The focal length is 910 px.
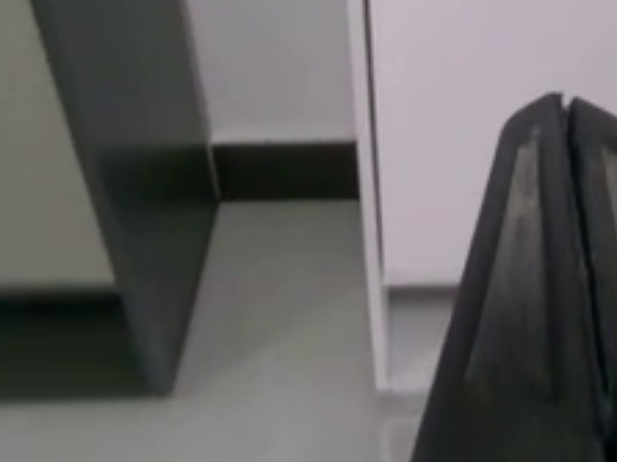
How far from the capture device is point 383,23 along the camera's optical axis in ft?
1.84

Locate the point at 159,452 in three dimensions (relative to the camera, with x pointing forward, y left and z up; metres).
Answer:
(0.795, 0.117, -0.180)

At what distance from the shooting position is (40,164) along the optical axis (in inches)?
25.63

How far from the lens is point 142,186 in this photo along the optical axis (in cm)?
74.7

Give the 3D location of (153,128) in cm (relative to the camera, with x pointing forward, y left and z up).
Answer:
(78.1, 12.3, 8.5)

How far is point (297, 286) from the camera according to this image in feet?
2.95

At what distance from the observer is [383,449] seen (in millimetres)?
765

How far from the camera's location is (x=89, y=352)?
2.680ft

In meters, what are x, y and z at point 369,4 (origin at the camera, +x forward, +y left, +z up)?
(0.560, -0.038, 0.141)

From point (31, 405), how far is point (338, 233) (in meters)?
0.31

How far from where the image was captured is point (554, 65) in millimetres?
557

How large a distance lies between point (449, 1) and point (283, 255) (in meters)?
0.43

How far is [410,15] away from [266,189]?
0.45 meters

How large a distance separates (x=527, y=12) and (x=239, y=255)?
1.518ft

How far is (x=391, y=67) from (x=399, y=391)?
1.047ft

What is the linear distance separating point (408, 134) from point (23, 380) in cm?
40.5

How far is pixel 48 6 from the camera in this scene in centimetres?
58.3

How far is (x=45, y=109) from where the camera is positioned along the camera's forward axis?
62.4 centimetres
